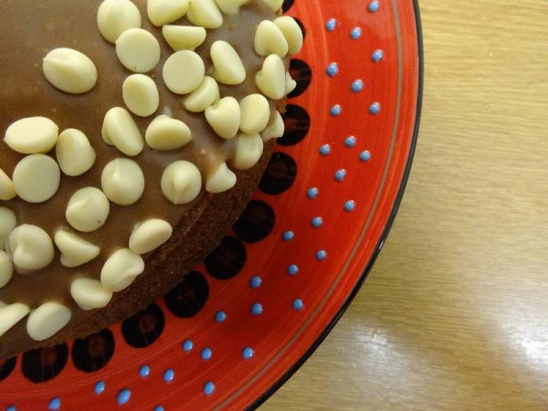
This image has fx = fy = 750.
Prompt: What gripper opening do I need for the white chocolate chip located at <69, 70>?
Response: I'd say 1.1cm.

